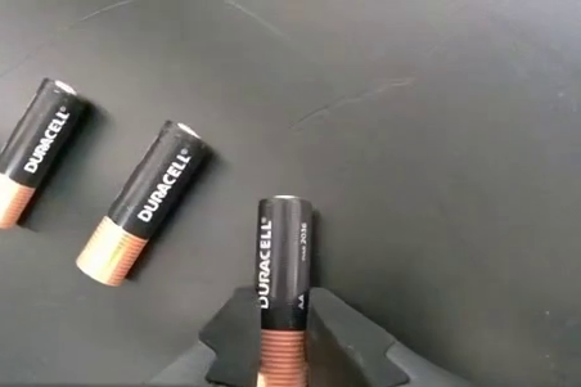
Quick question, how long is the black-and-copper batteries?
about 0.045 m
Could you tell me whether the black-and-copper batteries would fit into a gap 0.028 m wide? Answer yes or no.
yes
distance from camera to the black-and-copper batteries?
about 0.103 m
